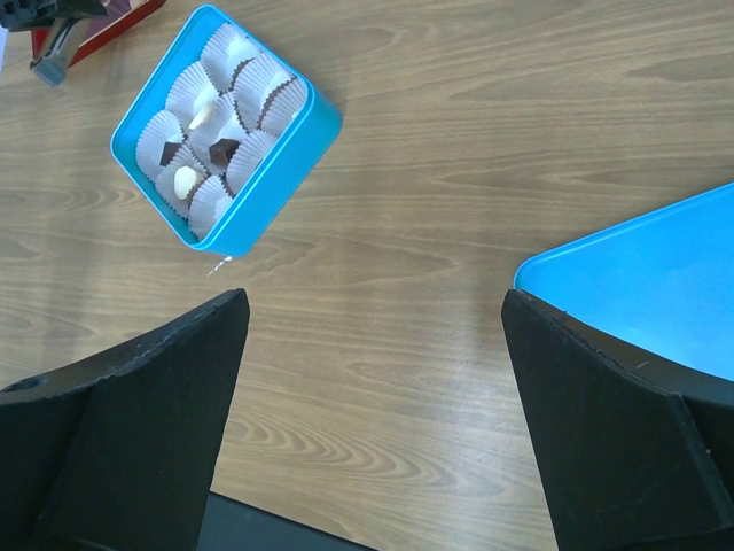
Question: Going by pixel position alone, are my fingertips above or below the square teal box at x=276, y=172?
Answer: below

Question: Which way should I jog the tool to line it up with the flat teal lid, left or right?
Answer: right

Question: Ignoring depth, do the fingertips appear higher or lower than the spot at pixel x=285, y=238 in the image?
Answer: lower

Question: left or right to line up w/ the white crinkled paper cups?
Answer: left

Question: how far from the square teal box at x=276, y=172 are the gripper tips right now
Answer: around 30 centimeters

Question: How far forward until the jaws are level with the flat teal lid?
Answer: around 11 centimeters

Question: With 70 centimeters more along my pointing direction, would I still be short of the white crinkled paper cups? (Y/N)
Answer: N

